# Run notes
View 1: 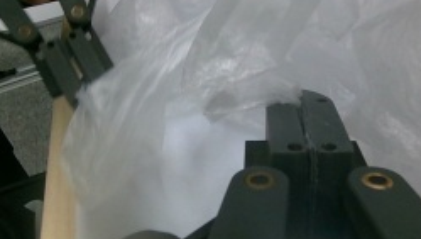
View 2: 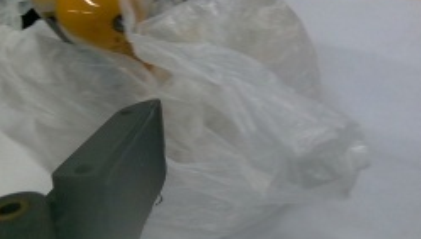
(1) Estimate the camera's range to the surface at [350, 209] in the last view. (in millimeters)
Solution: Approx. 204mm.
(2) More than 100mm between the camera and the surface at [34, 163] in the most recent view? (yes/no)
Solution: Yes.
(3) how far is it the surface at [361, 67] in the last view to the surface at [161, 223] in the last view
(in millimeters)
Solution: Approx. 198mm.
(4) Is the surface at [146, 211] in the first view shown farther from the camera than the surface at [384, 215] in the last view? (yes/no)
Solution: No.
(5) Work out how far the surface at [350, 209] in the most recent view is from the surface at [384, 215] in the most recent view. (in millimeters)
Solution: Approx. 19mm.
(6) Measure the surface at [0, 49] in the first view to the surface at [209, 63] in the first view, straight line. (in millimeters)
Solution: Approx. 1465mm.
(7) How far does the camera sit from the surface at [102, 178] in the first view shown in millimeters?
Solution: Approx. 166mm.
